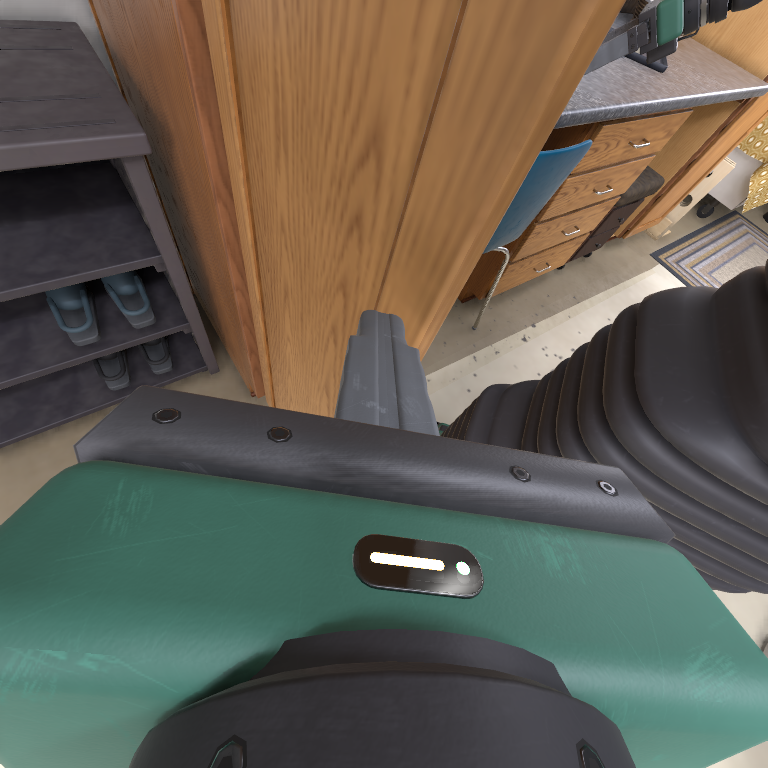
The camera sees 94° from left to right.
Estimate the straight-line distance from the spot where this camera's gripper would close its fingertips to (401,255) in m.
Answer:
0.08

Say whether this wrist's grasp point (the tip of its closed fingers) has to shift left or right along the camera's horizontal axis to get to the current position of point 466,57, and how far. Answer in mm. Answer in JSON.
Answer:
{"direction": "right", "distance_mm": 37}

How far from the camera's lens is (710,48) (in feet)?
5.15

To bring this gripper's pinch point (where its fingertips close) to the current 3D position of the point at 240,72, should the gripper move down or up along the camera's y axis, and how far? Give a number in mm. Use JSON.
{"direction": "up", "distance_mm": 302}

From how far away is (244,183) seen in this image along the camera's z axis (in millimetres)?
482

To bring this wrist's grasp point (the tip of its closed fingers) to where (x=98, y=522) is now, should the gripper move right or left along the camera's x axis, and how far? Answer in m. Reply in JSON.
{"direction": "left", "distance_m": 0.034}

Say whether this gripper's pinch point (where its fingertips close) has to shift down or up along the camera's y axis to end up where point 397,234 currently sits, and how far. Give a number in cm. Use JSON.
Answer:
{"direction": "up", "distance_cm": 7.4}

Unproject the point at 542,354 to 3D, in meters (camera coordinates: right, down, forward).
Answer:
(0.764, -0.142, 1.696)

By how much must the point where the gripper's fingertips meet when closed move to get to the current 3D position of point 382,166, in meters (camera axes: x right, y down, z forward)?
(0.002, -0.117, 0.048)

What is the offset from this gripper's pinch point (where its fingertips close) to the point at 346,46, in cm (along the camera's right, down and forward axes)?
(-2.0, -18.4, 3.5)

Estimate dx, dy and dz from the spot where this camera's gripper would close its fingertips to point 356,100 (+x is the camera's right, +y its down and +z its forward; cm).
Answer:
(-1.5, -15.9, 4.6)

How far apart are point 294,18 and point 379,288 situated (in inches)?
7.79

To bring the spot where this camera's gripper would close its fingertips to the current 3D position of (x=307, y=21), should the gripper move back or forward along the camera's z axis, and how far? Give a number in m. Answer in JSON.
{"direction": "forward", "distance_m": 0.058}

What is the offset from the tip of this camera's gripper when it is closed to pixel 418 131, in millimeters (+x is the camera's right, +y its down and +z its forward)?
(22, -114, 11)

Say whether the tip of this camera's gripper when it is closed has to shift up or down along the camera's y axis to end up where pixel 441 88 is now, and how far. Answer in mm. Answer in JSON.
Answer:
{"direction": "up", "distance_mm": 113}

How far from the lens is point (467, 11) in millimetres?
138

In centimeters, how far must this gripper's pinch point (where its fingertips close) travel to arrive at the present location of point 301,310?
34.5

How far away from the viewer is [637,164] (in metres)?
1.36

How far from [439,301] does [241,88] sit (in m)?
0.37

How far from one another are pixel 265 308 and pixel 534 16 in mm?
642
